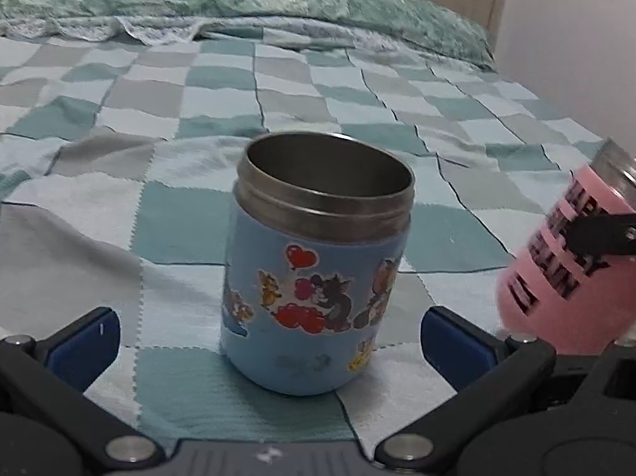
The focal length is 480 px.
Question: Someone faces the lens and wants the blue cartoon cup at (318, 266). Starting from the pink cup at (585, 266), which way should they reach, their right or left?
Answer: Right.

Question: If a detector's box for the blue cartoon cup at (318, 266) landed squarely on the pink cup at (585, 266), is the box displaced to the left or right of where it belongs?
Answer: Right.

